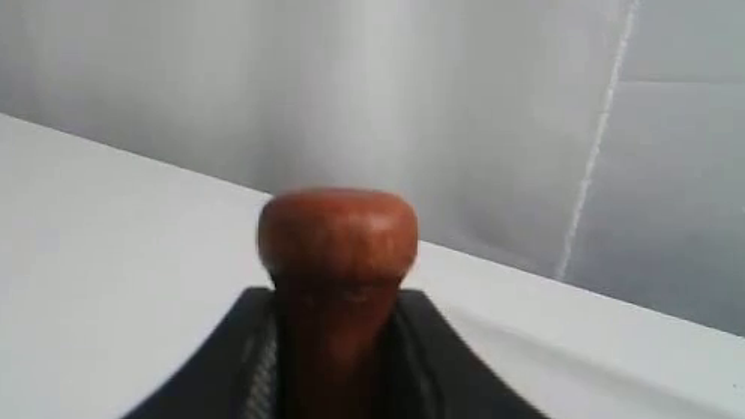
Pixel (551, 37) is 16.5 cm above the work surface.
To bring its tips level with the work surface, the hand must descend 17.2 cm.
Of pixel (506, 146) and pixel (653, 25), pixel (653, 25) is higher.
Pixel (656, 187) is 5.7 cm above the work surface.
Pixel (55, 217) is 0.0 cm above the work surface.
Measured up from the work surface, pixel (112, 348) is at 0.0 cm.
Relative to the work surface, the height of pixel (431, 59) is 13.4 cm.
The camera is 24.2 cm above the work surface.
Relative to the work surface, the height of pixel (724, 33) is 18.1 cm.
